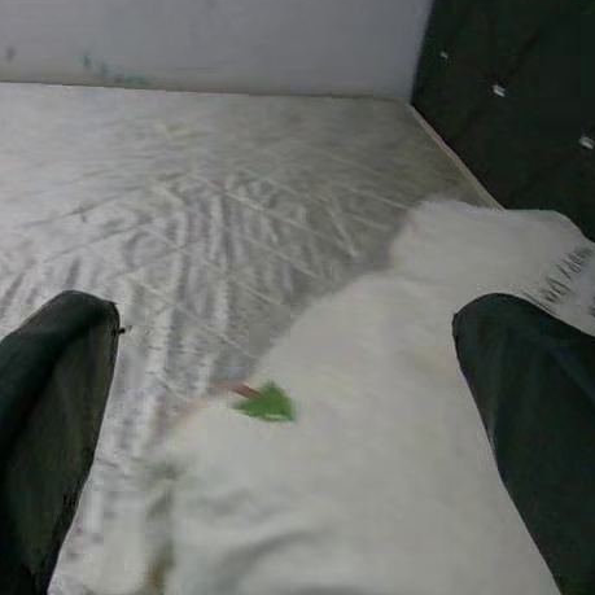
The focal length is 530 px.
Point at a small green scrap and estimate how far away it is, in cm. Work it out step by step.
Location: (265, 405)
Endpoints: (237, 402), (292, 402)
Apparent size = 292 - 237 = 55 px
True size ~ 4.2 cm
Depth = focal length * true size / apparent size = 530 * 4.2 / 55 = 40.5 cm
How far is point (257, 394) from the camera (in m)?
0.407
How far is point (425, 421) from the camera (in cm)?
36.5
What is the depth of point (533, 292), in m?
0.474
